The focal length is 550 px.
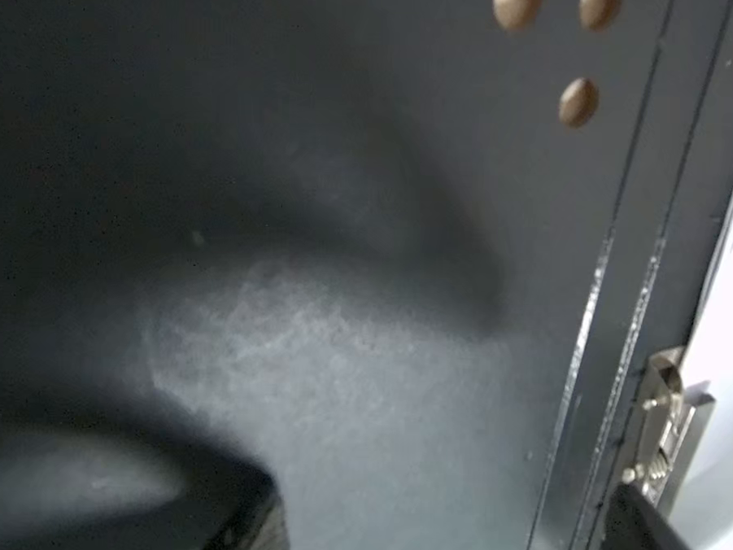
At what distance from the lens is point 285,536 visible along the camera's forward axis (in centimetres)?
9.9

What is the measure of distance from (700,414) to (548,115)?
89mm

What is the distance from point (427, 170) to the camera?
7.7 cm

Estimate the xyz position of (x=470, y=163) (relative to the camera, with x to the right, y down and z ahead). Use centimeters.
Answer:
(1.6, -1.6, 7.9)

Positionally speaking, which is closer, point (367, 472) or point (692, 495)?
point (367, 472)

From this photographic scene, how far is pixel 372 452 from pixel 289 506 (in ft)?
0.050

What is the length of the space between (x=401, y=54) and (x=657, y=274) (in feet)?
0.230

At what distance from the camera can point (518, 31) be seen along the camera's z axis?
0.072 metres

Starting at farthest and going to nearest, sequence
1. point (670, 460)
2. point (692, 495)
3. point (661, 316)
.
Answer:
point (692, 495) → point (670, 460) → point (661, 316)

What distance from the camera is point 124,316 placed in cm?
7.5

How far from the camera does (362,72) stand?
0.225 ft

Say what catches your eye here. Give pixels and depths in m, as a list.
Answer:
- metal clip (664,434): 0.125 m

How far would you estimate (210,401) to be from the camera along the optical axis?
84 millimetres

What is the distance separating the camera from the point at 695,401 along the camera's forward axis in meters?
0.125

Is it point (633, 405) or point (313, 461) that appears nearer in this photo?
point (313, 461)

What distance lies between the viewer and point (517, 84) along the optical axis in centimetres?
7.5

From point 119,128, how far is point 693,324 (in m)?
0.115

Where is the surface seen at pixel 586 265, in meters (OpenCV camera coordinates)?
(0.040, -0.002, 0.096)
